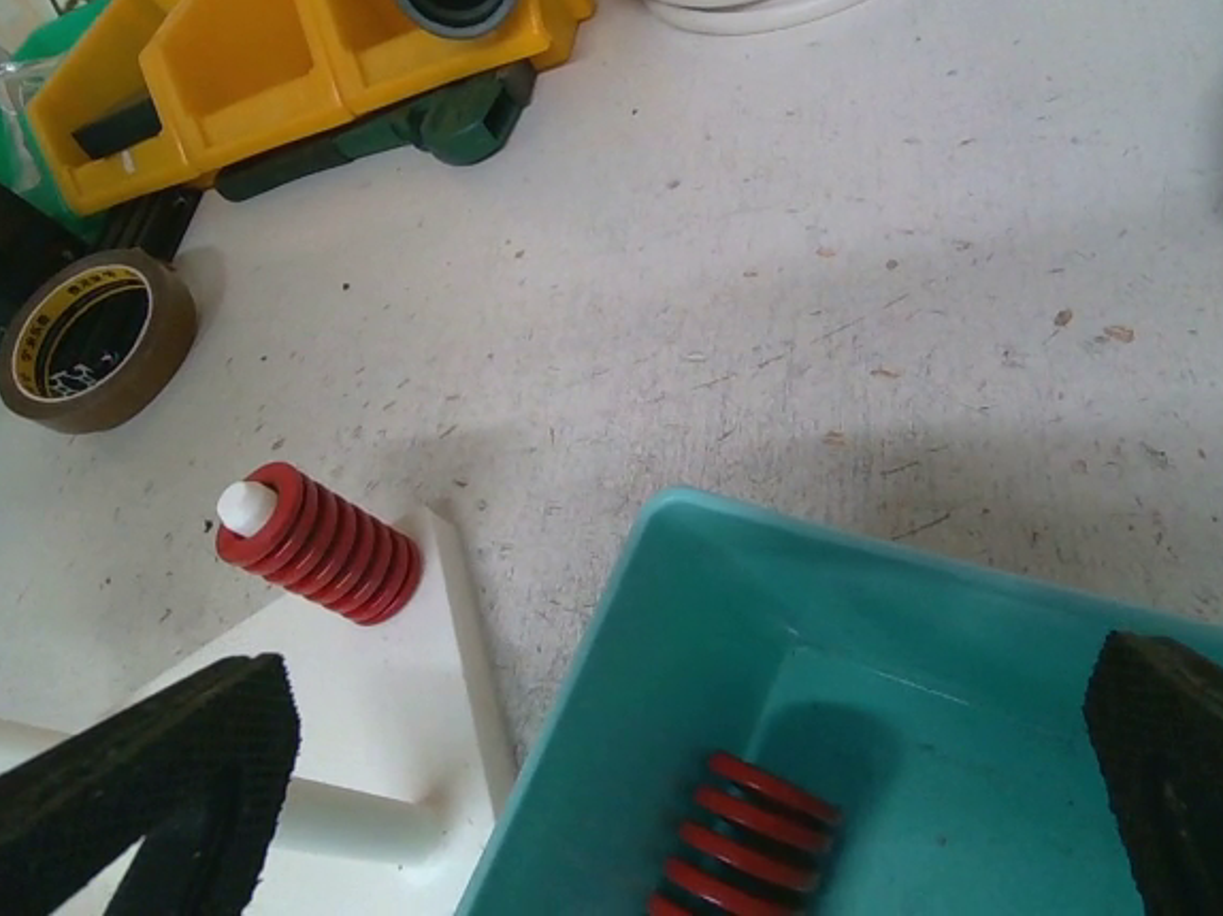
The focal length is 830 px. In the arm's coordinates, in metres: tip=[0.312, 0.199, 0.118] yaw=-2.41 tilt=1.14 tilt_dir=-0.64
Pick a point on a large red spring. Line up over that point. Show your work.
Large red spring: at (757, 836)
Going straight down, the gripper lands at: (888, 831)
Offset right in the image ≈ -0.022 m
Offset up in the image ≈ -0.003 m
Image right, in the arm's axes = (cos(yaw), sin(yaw)) = (cos(-2.41), sin(-2.41)) = (-0.744, -0.668)
Image up, in the arm's axes = (-sin(yaw), cos(yaw)) = (0.668, -0.744)
Move = offset right · image right + offset up · image up = -0.022 · (-0.744, -0.668) + (-0.003) · (0.668, -0.744) = (0.014, 0.017) m
Target = tip + move = (0.312, 0.199) + (0.014, 0.017) = (0.326, 0.216) m
Length of the move = √(0.014² + 0.017²) = 0.022 m
Lined up before the move (within 0.02 m)? 0.022 ≥ 0.02, so no
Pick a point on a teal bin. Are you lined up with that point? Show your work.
Teal bin: at (900, 680)
Going straight down, the gripper lands at: (888, 831)
Offset right in the image ≈ 0.007 m
Offset up in the image ≈ 0.030 m
Image right, in the arm's axes = (cos(yaw), sin(yaw)) = (cos(-2.41), sin(-2.41)) = (-0.744, -0.668)
Image up, in the arm's axes = (-sin(yaw), cos(yaw)) = (0.668, -0.744)
Move = offset right · image right + offset up · image up = 0.007 · (-0.744, -0.668) + 0.030 · (0.668, -0.744) = (0.015, -0.027) m
Target = tip + move = (0.312, 0.199) + (0.015, -0.027) = (0.327, 0.172) m
Length of the move = √(0.015² + (-0.027)²) = 0.031 m
Lined up (within 0.02 m)? 0.031 ≥ 0.02, so no
